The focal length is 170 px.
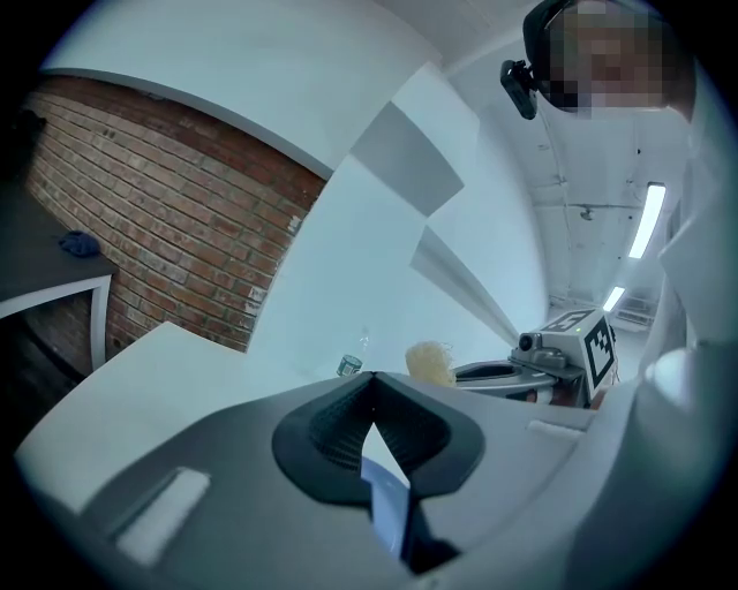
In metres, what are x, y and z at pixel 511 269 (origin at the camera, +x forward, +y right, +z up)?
(1.382, 1.333, 0.205)

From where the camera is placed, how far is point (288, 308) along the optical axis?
1.606 feet

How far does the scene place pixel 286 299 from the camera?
484mm

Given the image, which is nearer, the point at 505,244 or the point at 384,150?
the point at 384,150

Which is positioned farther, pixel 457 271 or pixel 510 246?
pixel 510 246

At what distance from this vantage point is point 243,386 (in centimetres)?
32.1

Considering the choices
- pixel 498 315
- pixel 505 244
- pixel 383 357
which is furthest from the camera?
pixel 498 315

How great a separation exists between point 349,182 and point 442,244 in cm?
55.6

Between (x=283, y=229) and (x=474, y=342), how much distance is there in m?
1.762

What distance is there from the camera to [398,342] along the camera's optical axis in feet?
3.223

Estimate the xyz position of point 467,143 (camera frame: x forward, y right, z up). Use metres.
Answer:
(0.546, 0.409, 0.624)

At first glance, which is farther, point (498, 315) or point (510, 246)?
point (498, 315)

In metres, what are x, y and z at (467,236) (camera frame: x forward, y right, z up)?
(0.923, 0.569, 0.318)

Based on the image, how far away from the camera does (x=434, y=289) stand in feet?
3.475

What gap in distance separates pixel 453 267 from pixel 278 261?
98.0 centimetres

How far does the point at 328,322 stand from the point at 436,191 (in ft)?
2.030

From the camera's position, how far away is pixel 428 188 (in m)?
0.579

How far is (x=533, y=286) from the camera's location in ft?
6.475

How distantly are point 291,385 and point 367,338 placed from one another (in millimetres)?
259

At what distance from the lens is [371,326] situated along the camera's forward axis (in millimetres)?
635

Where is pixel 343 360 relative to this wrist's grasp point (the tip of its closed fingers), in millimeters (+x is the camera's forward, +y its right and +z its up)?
(388, -91, -156)

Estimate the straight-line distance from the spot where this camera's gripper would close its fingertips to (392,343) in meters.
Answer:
0.896

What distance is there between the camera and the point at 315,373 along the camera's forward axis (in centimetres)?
54.8

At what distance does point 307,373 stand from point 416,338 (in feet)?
2.401

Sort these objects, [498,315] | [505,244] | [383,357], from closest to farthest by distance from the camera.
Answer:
[383,357] → [505,244] → [498,315]

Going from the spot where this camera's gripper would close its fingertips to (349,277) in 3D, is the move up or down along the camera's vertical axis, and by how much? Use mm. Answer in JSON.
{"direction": "up", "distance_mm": 98}

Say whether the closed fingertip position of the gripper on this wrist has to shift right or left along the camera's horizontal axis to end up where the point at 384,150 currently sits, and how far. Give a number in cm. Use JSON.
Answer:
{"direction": "right", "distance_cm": 3.7}
